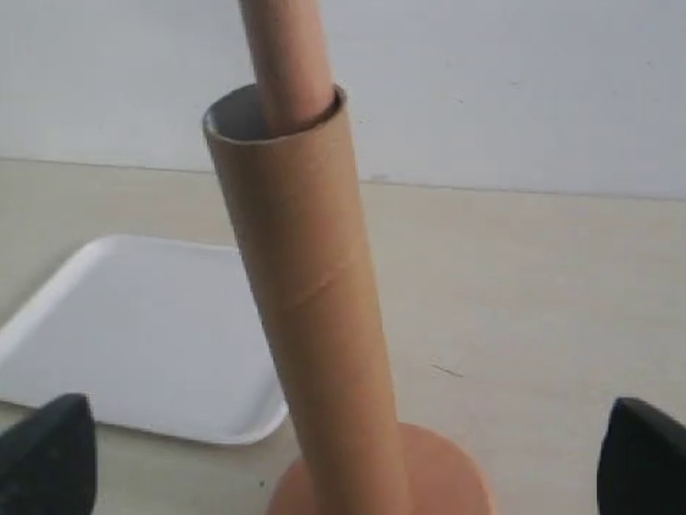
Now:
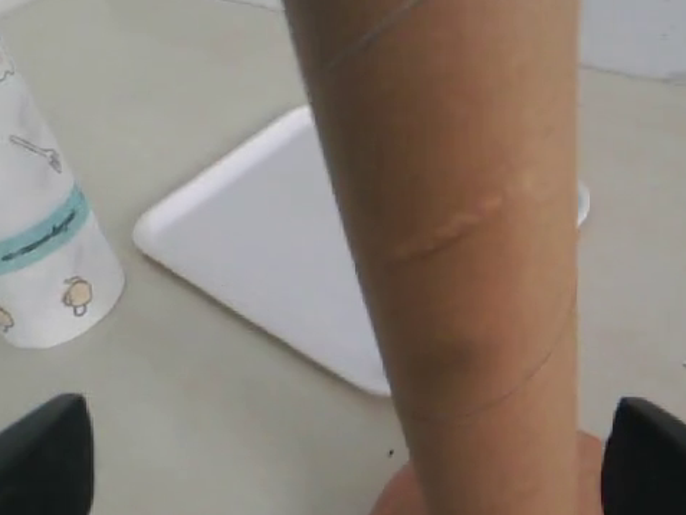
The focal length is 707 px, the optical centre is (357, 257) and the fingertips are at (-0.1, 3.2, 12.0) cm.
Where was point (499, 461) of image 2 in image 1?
[362, 417]
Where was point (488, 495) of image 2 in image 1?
[357, 445]
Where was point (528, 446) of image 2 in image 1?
[374, 405]
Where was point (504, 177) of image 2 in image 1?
[344, 252]
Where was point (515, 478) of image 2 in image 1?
[370, 428]
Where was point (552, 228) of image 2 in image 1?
[366, 274]
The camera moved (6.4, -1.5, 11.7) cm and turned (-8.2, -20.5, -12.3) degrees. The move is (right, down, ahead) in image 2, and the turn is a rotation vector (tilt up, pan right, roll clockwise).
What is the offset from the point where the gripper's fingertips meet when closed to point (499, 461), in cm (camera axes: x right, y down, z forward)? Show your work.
In image 1: (362, 417)
Lens distortion: small
Corrected for the turn = (362, 417) rotated by (8.2, 20.5, 12.3) degrees = (596, 345)
Parallax in y = 345 - 461 = -116 px
Pixels from centre = 345 - 257 = 88 px
Depth = (focal length · move down - pixels from centre · move ahead) / parallax = (707 · (-1.5) - 88 · 11.7) / (-116) = (-1060.5 - 1029.6) / (-116) = -2090.1 / (-116) = 18.0 cm
Right of the camera = (x - centre x) · depth / focal length = (499 - 357) · 18.0 / 707 = 3.6 cm
Down from the camera = (y - centre y) · depth / focal length = (461 - 257) · 18.0 / 707 = 5.2 cm
From the fingertips = (right, down, depth) - fingertips = (3.6, 5.2, 18.0) - (-0.1, 3.2, 12.0) = (3.7, 2.0, 6.0) cm
Would closing now pinch that exact spot? no
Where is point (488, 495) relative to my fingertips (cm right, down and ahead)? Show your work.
In image 1: (357, 445)
Lens distortion: small
Corrected for the turn = (357, 445) rotated by (8.2, 20.5, 12.3) degrees = (584, 371)
Parallax in y = 371 - 495 = -124 px
Pixels from centre = 371 - 257 = 114 px
Depth = (focal length · move down - pixels from centre · move ahead) / parallax = (707 · (-1.5) - 114 · 11.7) / (-124) = (-1060.5 - 1333.8) / (-124) = -2394.3 / (-124) = 19.3 cm
Right of the camera = (x - centre x) · depth / focal length = (488 - 357) · 19.3 / 707 = 3.6 cm
Down from the camera = (y - centre y) · depth / focal length = (495 - 257) · 19.3 / 707 = 6.5 cm
From the fingertips = (right, down, depth) - fingertips = (3.6, 6.5, 19.3) - (-0.1, 3.2, 12.0) = (3.7, 3.3, 7.3) cm
Would closing now pinch that exact spot? no
